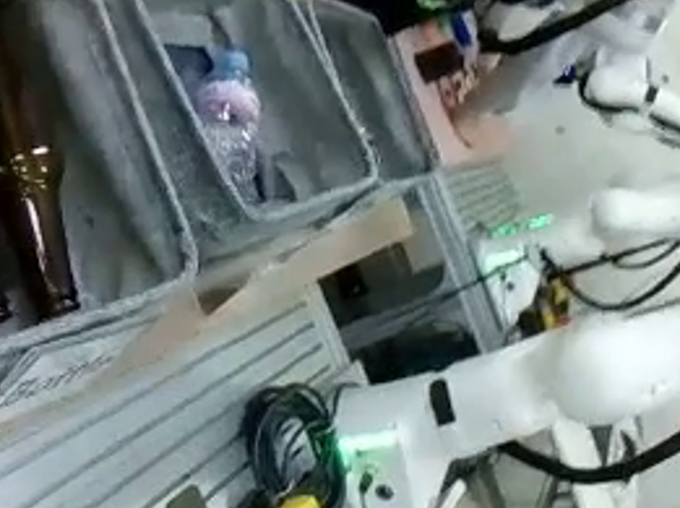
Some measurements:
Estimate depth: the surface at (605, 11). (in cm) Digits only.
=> 107.1
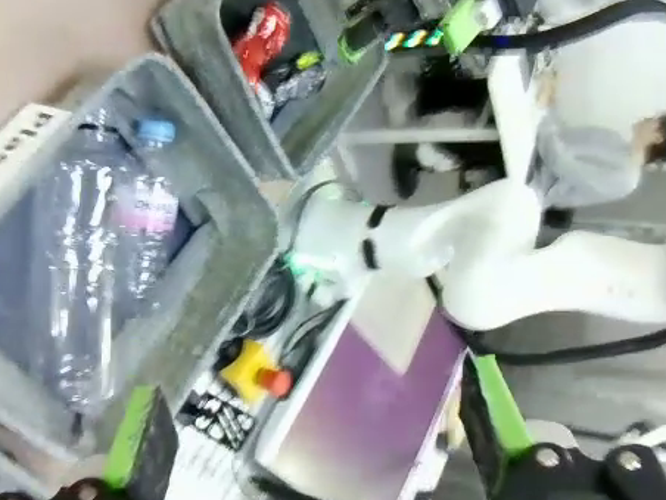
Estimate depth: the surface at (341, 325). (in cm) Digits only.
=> 101.4
